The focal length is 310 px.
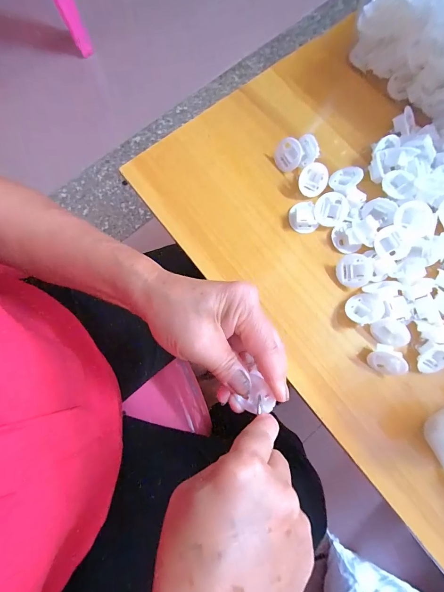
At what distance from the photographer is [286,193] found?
13.24 inches

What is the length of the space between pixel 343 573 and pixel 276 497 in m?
0.722

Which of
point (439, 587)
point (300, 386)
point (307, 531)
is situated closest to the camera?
point (307, 531)

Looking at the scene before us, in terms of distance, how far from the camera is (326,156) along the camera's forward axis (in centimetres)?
34.3

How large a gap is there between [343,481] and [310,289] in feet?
2.260

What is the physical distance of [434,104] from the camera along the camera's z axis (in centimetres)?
33.0

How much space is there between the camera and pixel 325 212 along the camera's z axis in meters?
0.315

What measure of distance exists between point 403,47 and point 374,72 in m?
0.041

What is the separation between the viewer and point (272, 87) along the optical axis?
361mm

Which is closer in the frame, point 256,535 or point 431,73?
point 256,535

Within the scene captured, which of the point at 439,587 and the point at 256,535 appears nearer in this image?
the point at 256,535

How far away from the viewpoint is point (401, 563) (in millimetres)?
685

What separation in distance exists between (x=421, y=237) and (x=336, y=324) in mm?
116

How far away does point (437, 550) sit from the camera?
0.266m

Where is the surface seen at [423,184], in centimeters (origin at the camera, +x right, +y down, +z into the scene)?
(19.9, -11.0, 30.4)

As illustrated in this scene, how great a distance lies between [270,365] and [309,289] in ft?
0.445

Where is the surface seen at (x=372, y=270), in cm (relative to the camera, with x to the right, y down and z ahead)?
(14.8, -2.5, 30.3)

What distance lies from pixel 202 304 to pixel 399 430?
0.238 meters

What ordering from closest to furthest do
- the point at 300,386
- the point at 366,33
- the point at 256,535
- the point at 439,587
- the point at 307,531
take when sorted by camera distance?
the point at 256,535
the point at 307,531
the point at 300,386
the point at 366,33
the point at 439,587

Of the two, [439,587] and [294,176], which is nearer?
[294,176]

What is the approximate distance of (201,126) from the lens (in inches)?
13.90

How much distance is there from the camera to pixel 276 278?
315 mm

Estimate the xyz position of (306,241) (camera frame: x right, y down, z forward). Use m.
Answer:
(0.089, -0.058, 0.325)
